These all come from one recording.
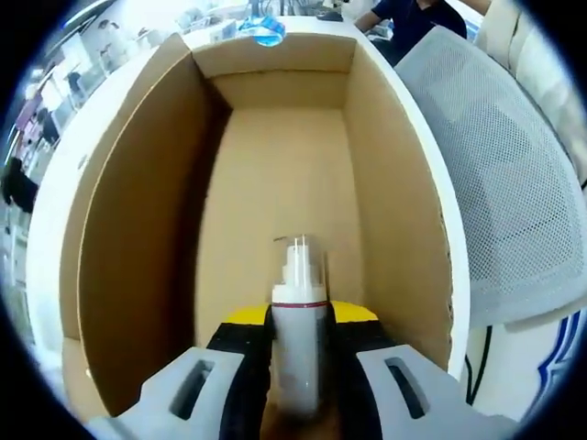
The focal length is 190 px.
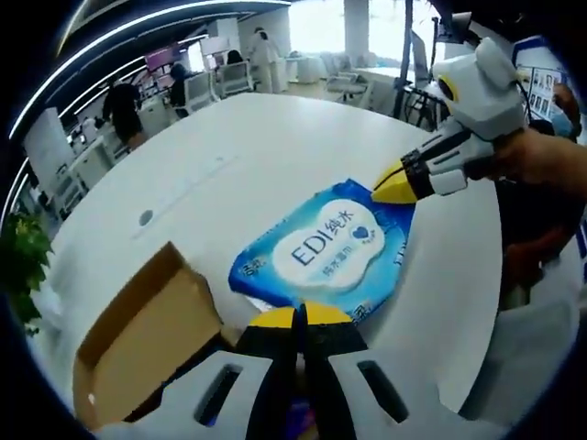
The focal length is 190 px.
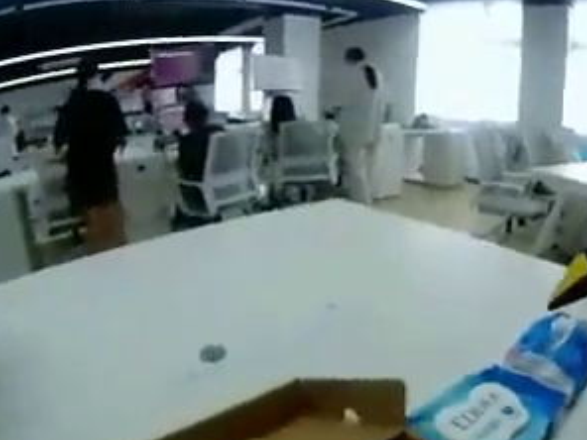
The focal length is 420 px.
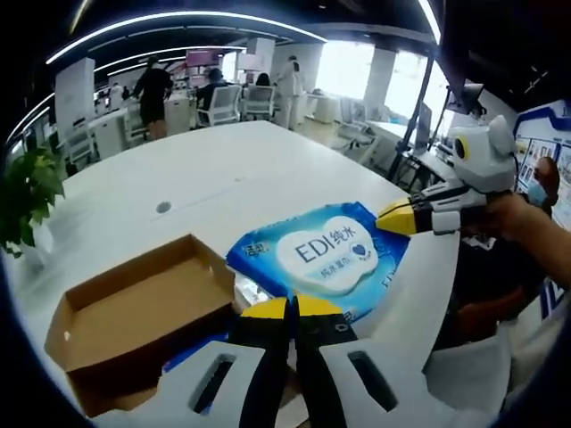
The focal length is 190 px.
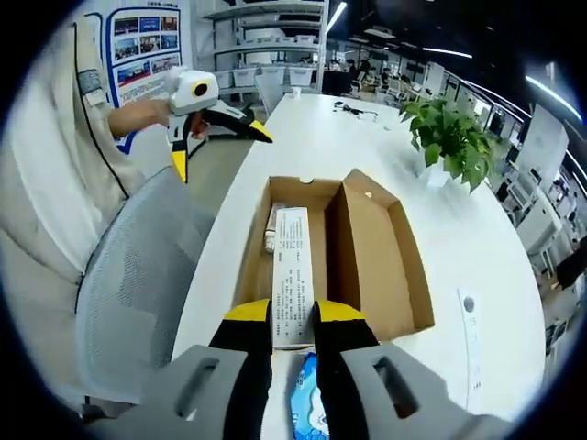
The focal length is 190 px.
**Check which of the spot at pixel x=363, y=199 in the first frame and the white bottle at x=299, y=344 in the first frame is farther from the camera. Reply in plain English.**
The spot at pixel x=363, y=199 in the first frame, by depth.

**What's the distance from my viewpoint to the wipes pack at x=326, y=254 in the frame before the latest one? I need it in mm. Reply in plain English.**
Maybe 158mm.

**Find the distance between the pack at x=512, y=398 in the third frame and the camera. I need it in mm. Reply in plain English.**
The camera is 356mm from the pack at x=512, y=398 in the third frame.

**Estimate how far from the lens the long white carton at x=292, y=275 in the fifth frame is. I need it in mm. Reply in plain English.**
It's roughly 131mm from the lens.

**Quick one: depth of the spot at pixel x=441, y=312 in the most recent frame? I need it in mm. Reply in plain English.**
About 270mm.

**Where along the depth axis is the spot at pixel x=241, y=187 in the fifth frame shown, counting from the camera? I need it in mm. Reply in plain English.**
Its depth is about 500mm.

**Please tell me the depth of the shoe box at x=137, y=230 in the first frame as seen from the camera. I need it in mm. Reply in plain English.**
Its depth is about 88mm.

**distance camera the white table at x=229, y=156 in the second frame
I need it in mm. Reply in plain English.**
Roughly 407mm from the viewpoint.

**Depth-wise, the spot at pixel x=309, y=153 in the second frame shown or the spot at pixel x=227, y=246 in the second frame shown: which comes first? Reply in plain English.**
The spot at pixel x=227, y=246 in the second frame shown sits closer.

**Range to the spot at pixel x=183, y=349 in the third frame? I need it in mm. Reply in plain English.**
It's about 563mm away.

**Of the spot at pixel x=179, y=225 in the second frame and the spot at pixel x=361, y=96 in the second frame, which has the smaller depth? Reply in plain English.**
The spot at pixel x=179, y=225 in the second frame is the nearer one.

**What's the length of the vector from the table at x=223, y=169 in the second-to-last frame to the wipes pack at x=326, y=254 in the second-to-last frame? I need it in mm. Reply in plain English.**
About 472mm apart.

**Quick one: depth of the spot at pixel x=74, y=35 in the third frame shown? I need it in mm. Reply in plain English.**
Looks like 5264mm.

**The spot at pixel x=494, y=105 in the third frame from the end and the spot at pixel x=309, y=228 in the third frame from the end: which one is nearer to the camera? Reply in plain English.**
The spot at pixel x=309, y=228 in the third frame from the end sits closer.

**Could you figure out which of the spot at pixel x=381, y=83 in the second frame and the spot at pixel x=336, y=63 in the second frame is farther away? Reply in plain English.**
The farther one is the spot at pixel x=336, y=63 in the second frame.

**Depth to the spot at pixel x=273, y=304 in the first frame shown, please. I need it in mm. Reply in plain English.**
Looks like 105mm.

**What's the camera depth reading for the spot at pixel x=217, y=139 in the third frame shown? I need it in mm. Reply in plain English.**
Roughly 2631mm.

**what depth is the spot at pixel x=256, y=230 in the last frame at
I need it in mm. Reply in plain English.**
Looks like 305mm.

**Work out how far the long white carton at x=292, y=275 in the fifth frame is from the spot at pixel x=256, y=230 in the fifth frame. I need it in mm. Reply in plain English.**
It's about 185mm.

